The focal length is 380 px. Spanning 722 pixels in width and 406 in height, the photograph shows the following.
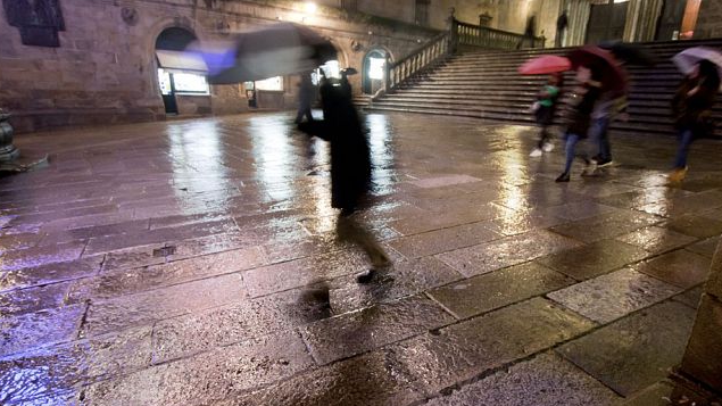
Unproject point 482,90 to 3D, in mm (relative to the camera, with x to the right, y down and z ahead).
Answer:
(5109, -4707, 15894)

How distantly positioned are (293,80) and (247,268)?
19794 millimetres

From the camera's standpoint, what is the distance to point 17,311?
2.56 m

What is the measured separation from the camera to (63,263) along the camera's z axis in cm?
324

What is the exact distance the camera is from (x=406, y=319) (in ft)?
7.76

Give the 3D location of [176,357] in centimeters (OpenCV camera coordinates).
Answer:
(-99, 83, 207)

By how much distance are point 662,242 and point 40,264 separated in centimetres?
542

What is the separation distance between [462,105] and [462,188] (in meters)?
11.2

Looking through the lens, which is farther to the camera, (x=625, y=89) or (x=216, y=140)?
(x=216, y=140)

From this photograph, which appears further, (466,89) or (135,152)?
(466,89)

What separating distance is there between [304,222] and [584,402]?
301 centimetres

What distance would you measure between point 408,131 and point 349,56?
13675 millimetres

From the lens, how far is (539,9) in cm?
2681

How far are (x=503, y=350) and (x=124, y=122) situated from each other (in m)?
18.0

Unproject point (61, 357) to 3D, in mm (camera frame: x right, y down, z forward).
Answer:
(-1605, 832, 2088)

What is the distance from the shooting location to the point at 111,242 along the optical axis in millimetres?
3661

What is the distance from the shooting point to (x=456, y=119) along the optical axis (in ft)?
46.5

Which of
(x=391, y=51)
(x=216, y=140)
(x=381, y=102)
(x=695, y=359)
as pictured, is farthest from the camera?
(x=391, y=51)

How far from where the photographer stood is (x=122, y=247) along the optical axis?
3.55m

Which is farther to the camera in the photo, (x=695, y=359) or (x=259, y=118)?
(x=259, y=118)

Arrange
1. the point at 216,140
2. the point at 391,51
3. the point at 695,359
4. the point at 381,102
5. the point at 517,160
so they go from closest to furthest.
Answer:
the point at 695,359 < the point at 517,160 < the point at 216,140 < the point at 381,102 < the point at 391,51

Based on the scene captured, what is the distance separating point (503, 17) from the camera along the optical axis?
96.8ft

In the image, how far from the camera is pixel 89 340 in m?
2.23
